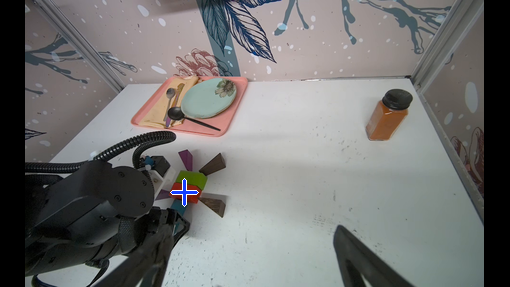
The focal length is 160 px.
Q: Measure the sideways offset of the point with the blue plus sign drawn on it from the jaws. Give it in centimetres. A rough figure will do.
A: left 15
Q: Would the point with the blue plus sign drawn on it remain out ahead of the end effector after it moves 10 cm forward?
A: yes
